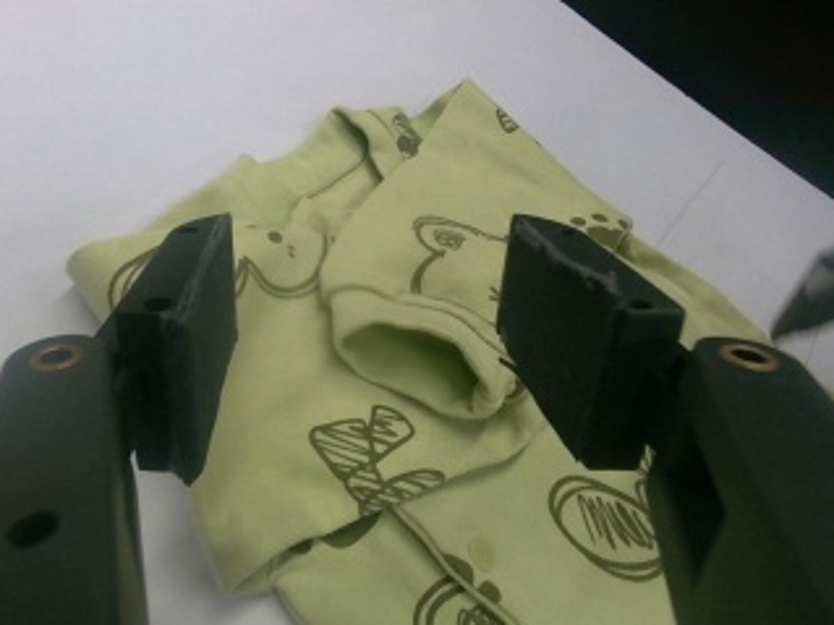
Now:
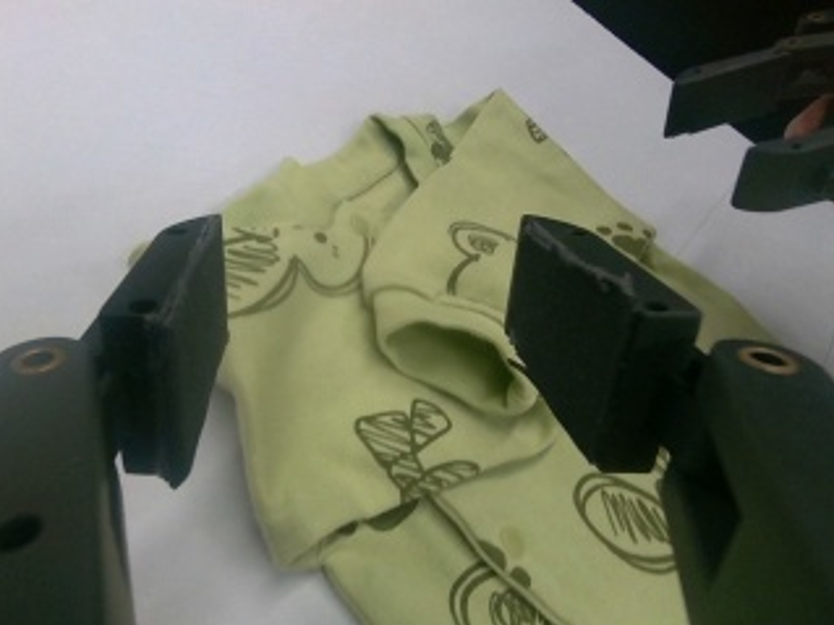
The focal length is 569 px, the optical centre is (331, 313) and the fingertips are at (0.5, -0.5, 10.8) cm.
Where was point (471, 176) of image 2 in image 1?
[439, 169]
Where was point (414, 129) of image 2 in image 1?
[379, 122]
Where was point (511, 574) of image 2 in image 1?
[479, 588]
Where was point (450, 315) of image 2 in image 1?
[411, 314]
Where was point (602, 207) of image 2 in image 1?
[576, 198]
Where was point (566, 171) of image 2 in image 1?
[538, 161]
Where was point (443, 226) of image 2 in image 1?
[407, 221]
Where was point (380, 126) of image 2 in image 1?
[343, 120]
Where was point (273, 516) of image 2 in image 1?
[216, 537]
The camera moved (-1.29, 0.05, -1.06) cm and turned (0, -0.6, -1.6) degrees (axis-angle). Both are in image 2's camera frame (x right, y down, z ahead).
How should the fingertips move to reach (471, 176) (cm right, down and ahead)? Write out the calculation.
Match in image 1: (439, 169)
Lens distortion: small
Corrected for the turn = (439, 169) rotated by (0, 0.6, 1.6) degrees = (449, 172)
Parallax in x = 449 - 471 = -22 px
Pixels from centre = 449 - 331 = 118 px
Depth = (focal length * move right - pixels from centre * move ahead) / parallax = (569 * (-1.29) - 118 * (-1.06)) / (-22) = (-734.01 - (-125.08)) / (-22) = -608.93 / (-22) = 27.7 cm
Right of the camera = (x - centre x) * depth / focal length = (471 - 331) * 27.7 / 569 = 6.8 cm
Down from the camera = (y - centre y) * depth / focal length = (176 - 313) * 27.7 / 569 = -6.7 cm
From the fingertips = (right, down, depth) - fingertips = (6.8, -6.7, 27.7) - (0.5, -0.5, 10.8) = (6.3, -6.2, 16.9) cm
If I closed now, would that point be between the fingertips? no
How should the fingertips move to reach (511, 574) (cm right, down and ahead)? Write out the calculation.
Match in image 1: (479, 588)
Lens distortion: small
Corrected for the turn = (479, 588) rotated by (0, 0.6, 1.6) degrees = (478, 593)
Parallax in x = 478 - 511 = -33 px
Pixels from centre = 478 - 331 = 147 px
Depth = (focal length * move right - pixels from centre * move ahead) / parallax = (569 * (-1.29) - 147 * (-1.06)) / (-33) = (-734.01 - (-155.82)) / (-33) = -578.19 / (-33) = 17.5 cm
Right of the camera = (x - centre x) * depth / focal length = (511 - 331) * 17.5 / 569 = 5.5 cm
Down from the camera = (y - centre y) * depth / focal length = (574 - 313) * 17.5 / 569 = 8.0 cm
From the fingertips = (right, down, depth) - fingertips = (5.5, 8.0, 17.5) - (0.5, -0.5, 10.8) = (5.0, 8.5, 6.7) cm
If I closed now, would that point be between the fingertips? no
